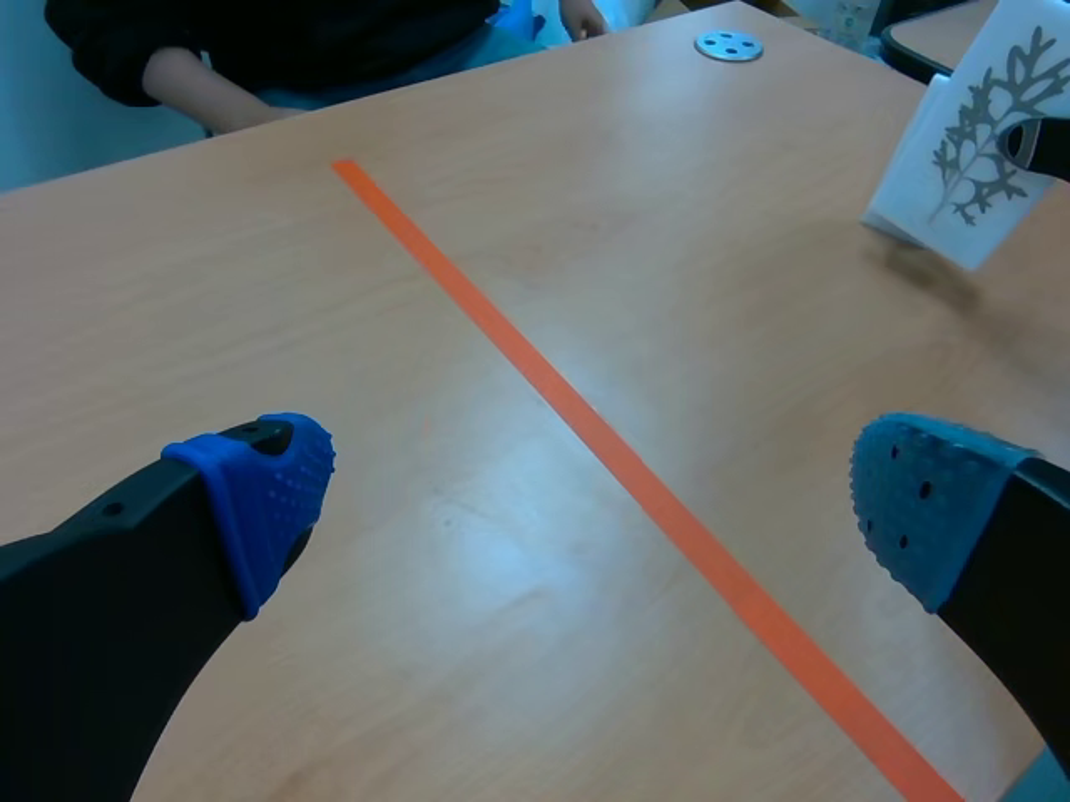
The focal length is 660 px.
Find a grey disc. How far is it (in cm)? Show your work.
Position in the image: (726, 45)
Opposite edges: (696, 45), (763, 45)
Apparent size = 763 − 696 = 67 px
True size ≈ 7.8 cm
Depth = focal length × true size / apparent size = 660 × 7.8 / 67 = 76.8 cm
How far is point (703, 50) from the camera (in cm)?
73.0
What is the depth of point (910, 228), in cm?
46.7
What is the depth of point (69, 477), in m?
0.35
